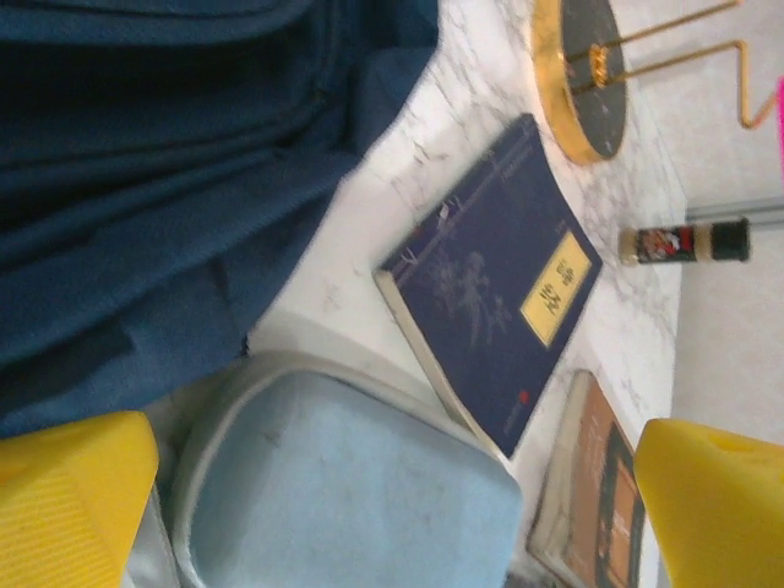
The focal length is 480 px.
Input: The book near (485, 288) closer than 0.3 m to the fingertips?
Output: yes
